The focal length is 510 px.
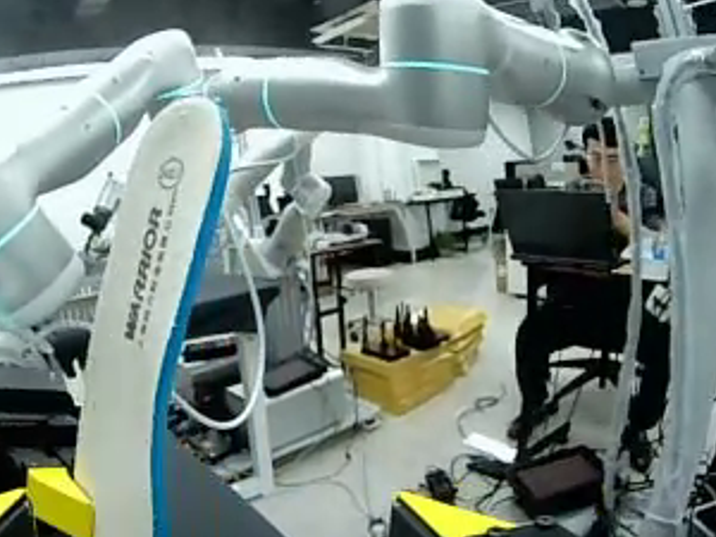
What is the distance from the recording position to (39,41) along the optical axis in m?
3.485

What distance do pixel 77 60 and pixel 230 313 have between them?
3.868 m

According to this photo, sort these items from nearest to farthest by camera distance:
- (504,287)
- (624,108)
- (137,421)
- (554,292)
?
(137,421) < (624,108) < (554,292) < (504,287)

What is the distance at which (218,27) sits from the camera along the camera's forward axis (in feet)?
15.000

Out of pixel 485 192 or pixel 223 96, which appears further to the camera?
pixel 485 192

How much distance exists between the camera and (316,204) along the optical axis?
1845mm

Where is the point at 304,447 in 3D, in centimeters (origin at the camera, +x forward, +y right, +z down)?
(189.8, -19.3, 70.2)

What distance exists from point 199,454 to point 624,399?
1.509m

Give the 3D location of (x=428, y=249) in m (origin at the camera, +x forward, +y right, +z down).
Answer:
(6.464, 0.912, -0.252)

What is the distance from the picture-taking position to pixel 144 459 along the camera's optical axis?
0.153 metres

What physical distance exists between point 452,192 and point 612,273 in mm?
5659

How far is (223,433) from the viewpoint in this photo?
1892 mm

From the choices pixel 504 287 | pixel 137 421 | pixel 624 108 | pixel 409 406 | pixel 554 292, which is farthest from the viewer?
pixel 504 287

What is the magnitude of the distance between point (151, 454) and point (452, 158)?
7.234 metres

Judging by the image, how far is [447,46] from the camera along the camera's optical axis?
487 mm

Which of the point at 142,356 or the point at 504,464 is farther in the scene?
the point at 504,464

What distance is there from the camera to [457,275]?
5182 mm

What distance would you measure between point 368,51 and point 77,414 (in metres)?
6.035

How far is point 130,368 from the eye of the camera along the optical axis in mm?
168

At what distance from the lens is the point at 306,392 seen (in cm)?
185.9

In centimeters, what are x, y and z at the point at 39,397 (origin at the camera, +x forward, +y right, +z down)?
(25.5, -19.1, 7.8)

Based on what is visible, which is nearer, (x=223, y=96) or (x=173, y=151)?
(x=173, y=151)

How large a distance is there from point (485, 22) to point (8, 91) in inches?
188.26
